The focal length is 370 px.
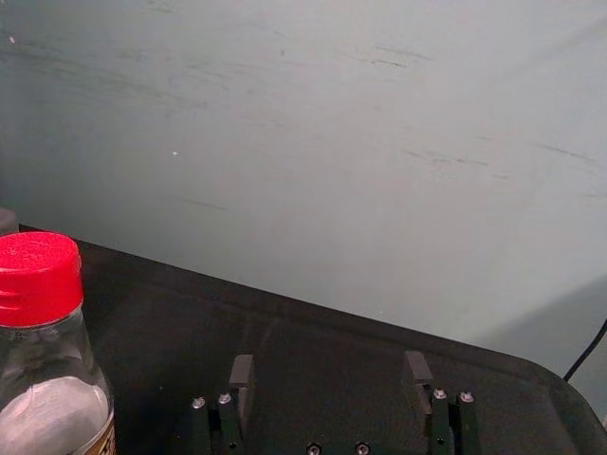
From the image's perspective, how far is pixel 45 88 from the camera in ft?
2.275

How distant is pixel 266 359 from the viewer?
0.340 meters

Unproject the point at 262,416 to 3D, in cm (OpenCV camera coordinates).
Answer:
(-3.1, 14.7, 28.9)

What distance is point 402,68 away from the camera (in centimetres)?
57.7

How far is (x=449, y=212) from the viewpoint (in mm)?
654

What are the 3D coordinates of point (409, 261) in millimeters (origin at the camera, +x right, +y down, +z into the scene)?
(200, 62, 703)

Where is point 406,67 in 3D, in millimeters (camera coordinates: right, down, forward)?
(161, -249, 576)

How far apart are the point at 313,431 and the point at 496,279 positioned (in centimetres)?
53.6

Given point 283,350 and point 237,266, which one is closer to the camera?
point 283,350

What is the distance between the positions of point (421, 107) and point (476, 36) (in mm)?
122

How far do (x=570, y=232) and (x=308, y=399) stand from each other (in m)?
0.570

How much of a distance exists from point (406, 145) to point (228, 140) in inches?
12.28

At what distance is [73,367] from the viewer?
164mm

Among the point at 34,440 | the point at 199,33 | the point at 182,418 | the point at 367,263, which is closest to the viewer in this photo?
the point at 34,440

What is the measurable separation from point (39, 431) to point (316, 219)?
575 millimetres

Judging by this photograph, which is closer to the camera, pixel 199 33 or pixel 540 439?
pixel 540 439

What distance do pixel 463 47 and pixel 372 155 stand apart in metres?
0.208

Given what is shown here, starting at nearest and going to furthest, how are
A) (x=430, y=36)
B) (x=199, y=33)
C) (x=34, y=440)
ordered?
(x=34, y=440) < (x=430, y=36) < (x=199, y=33)

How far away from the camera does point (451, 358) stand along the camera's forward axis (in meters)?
0.384

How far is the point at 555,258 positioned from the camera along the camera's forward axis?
65.2cm

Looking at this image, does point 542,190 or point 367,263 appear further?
point 367,263

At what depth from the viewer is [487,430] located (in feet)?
1.044

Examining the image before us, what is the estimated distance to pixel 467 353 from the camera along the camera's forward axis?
39.5cm
